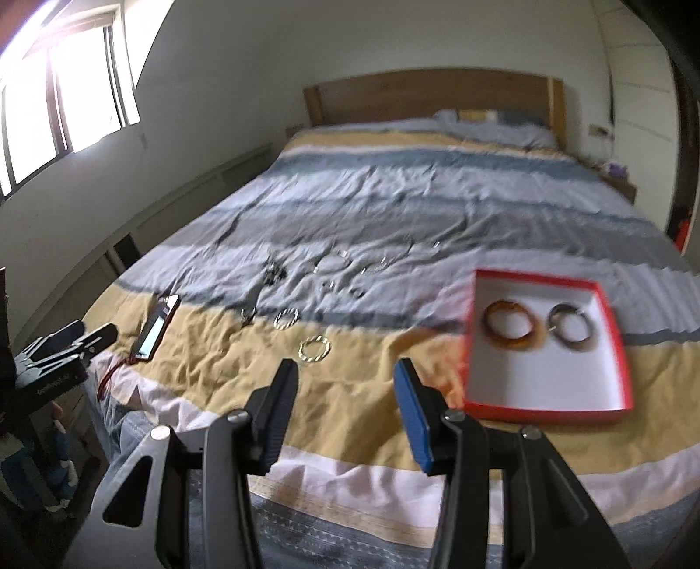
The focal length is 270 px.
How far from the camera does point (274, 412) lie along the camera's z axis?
82 millimetres

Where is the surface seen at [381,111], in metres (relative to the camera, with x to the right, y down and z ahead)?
(0.242, -1.252, 1.522)

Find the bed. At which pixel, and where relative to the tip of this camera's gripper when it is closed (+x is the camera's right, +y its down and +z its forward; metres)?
(350, 210), offset (0.009, -0.244, 0.514)

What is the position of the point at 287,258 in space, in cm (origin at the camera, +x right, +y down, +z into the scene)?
(-11.6, -7.1, 52.1)

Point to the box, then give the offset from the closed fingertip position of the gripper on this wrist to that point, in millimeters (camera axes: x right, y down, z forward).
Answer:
(540, 379), offset (218, 60, 106)

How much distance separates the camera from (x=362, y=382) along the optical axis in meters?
0.280

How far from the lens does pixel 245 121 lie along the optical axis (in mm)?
1673

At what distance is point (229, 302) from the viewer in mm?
439

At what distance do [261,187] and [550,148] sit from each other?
1530 millimetres

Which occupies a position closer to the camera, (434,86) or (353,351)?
(353,351)

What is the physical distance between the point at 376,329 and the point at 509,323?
0.577ft

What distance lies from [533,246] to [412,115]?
1538mm

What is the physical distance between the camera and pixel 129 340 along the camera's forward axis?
42.8 centimetres

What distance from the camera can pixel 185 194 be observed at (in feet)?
4.489

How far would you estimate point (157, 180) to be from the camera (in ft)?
3.802

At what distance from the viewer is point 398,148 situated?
1179mm

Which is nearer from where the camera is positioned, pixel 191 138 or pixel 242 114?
pixel 191 138

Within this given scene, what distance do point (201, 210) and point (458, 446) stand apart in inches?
72.75

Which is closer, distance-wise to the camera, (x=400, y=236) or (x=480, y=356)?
(x=480, y=356)
